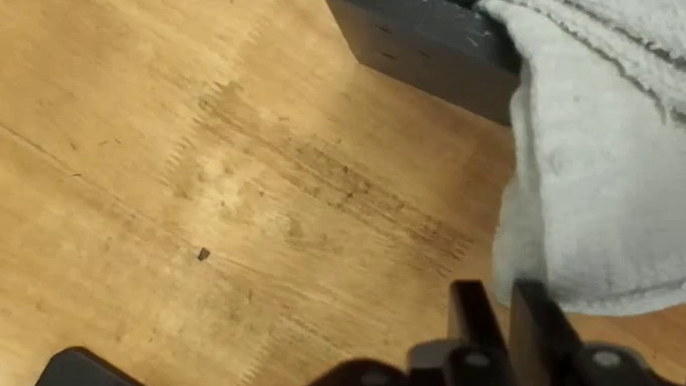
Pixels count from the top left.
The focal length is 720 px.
### What depth would a depth sensor at the camera report for point [73, 350]?
13.3in

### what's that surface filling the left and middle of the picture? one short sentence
it's a worn wooden surface with some dark marks on it.

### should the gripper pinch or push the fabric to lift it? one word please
pinch

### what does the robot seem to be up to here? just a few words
probably moving or handling a cloth

